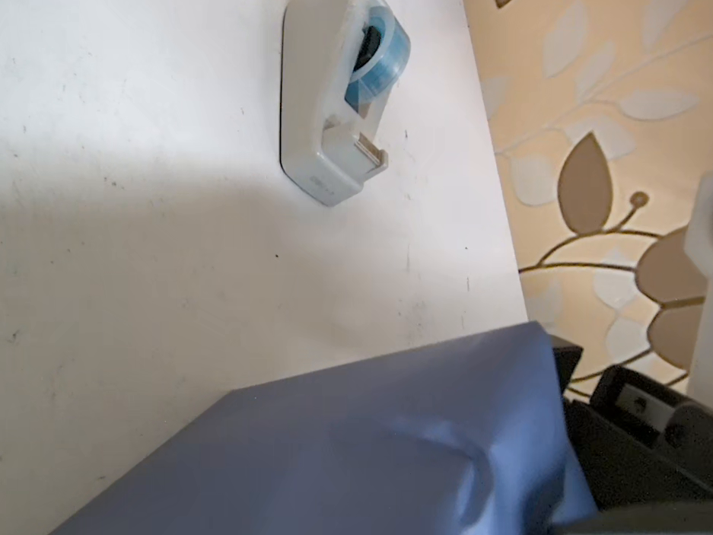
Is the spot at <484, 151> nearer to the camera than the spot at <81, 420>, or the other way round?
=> The spot at <81, 420>
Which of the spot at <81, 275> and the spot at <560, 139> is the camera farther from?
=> The spot at <560, 139>
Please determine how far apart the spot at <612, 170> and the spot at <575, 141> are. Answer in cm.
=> 5.3 cm
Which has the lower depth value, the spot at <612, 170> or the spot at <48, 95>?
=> The spot at <48, 95>
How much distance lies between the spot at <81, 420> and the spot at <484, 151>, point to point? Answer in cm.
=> 54.3 cm
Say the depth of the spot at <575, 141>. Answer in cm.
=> 68.2 cm
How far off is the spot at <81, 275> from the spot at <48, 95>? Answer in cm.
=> 6.2 cm
